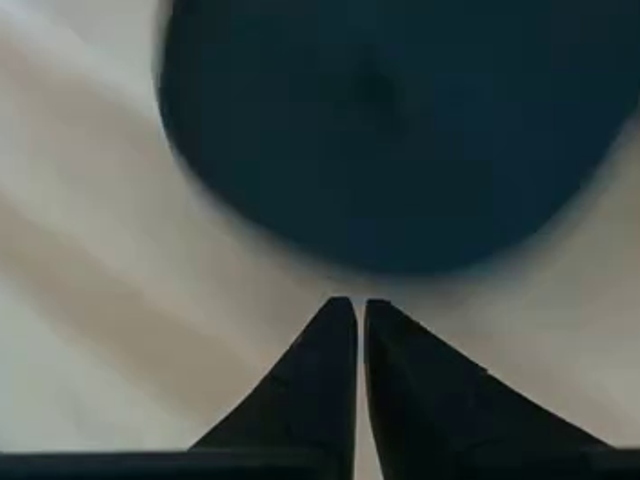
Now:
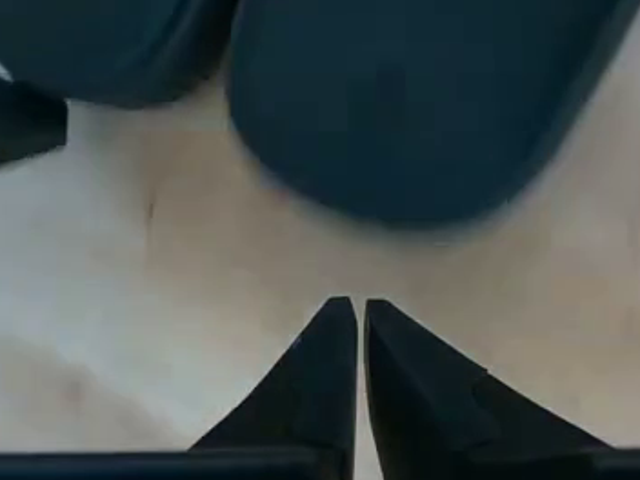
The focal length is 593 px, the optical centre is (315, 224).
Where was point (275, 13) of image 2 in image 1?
moved
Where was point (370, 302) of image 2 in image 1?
on the gripper
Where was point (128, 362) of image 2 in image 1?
out of view
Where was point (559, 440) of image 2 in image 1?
on the gripper
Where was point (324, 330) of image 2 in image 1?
on the gripper
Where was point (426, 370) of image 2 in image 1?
on the gripper
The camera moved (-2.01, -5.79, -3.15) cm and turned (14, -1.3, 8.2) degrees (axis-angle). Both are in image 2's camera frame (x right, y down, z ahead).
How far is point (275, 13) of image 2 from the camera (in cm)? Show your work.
In image 1: it moved, so can't triangulate
Estimated depth: about 10.7 cm
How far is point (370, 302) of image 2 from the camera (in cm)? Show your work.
In image 1: it moves with the camera, so can't triangulate
Estimated depth: about 10.5 cm
